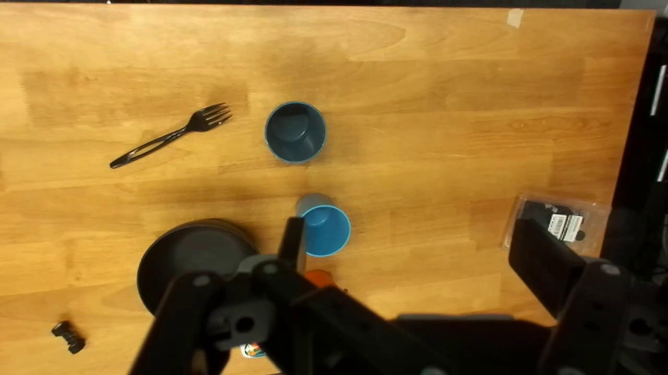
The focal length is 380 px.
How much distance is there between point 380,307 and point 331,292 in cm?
62.1

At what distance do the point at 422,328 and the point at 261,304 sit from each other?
0.047 m

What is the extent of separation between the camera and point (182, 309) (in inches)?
3.77

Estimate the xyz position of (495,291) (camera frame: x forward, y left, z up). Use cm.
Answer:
(72.7, -30.3, -19.4)

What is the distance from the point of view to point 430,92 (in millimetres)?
579

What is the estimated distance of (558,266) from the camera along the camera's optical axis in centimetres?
12.8

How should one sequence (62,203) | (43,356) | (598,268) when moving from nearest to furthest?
1. (598,268)
2. (62,203)
3. (43,356)

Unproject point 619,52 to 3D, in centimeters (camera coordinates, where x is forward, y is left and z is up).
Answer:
(62.4, -46.2, 22.4)

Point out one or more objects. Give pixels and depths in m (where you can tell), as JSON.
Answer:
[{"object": "black fork", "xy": [200, 122], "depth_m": 0.519}, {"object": "dark blue cup", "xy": [296, 133], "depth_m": 0.552}, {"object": "orange cup", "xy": [318, 277]}, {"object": "light blue cup", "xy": [332, 232], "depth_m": 0.567}]

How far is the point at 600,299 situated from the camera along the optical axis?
0.094m

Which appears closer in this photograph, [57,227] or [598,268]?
[598,268]

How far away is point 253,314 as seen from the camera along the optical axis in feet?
0.373

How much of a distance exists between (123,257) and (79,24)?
0.315 metres

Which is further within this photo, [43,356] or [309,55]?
[43,356]

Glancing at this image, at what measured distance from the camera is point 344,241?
532mm

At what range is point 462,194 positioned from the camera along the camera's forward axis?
25.42 inches

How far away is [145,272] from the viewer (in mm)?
518

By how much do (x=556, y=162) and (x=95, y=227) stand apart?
0.739 m
